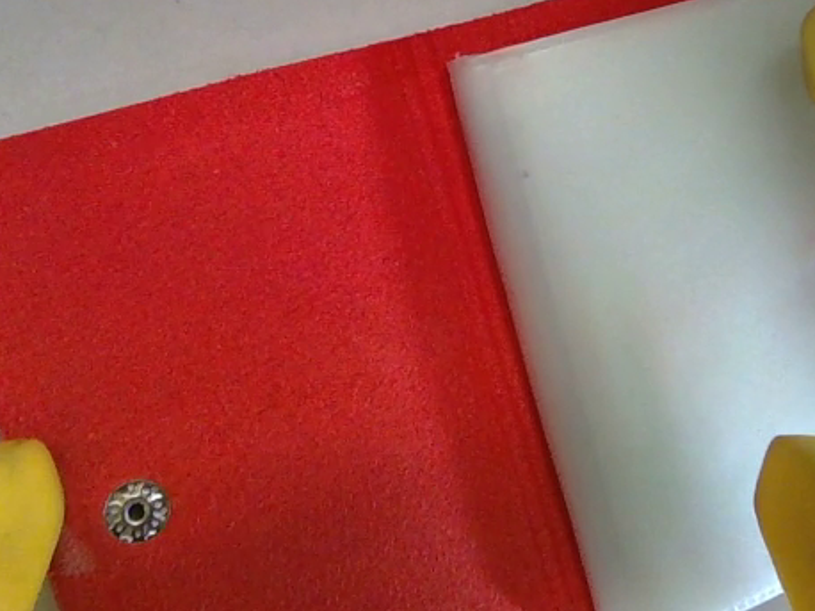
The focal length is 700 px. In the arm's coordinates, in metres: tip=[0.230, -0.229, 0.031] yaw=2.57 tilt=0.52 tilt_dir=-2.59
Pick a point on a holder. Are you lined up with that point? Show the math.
Holder: pixel (269, 325)
Going straight down, the gripper lands at: (382, 442)
Gap right in the picture ~ -0.017 m
Gap up in the picture ~ 0.020 m
Picture right, in the arm's axes = (cos(yaw), sin(yaw)) = (cos(2.57), sin(2.57)) = (-0.841, 0.541)
Picture up, in the arm's axes = (-sin(yaw), cos(yaw)) = (-0.541, -0.841)
Move = gap right * picture right + gap up * picture up = -0.017 * (-0.841, 0.541) + 0.020 * (-0.541, -0.841) = (0.003, -0.026) m
New position = tip + move = (0.230, -0.229) + (0.003, -0.026) = (0.233, -0.255) m
Distance to move = sqrt(0.003**2 + (-0.026)**2) = 0.026 m
Lined up (within 0.02 m)? 0.026 >= 0.02, so no
